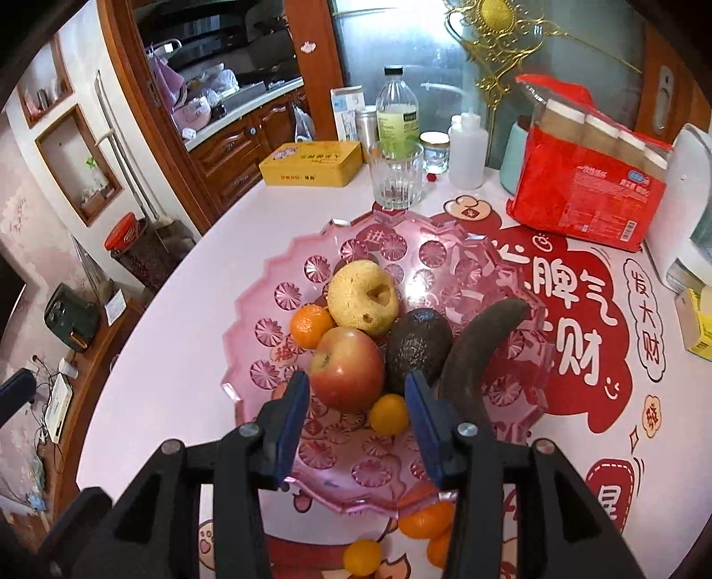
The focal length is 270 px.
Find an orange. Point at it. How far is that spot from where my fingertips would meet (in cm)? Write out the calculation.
Where the fingertips would meet: pixel (359, 381), depth ≈ 12.9 cm
Orange: pixel (310, 322), depth ≈ 23.6 cm
Forward = object depth - fingertip depth = 23.6 - 12.9 = 10.7 cm
Right of the fingertips ≈ -4.2 cm
Down from the fingertips ≈ -2.3 cm
Distance = sqrt(forward^2 + right^2 + down^2) = sqrt(10.7^2 + (-4.2)^2 + (-2.3)^2) = 11.7 cm
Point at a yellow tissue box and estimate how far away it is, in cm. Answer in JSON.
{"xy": [320, 163], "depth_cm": 41.7}
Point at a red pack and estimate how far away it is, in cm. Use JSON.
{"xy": [574, 189], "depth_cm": 25.2}
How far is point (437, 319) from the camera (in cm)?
22.1
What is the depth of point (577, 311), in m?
0.256
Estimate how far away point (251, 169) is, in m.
1.278
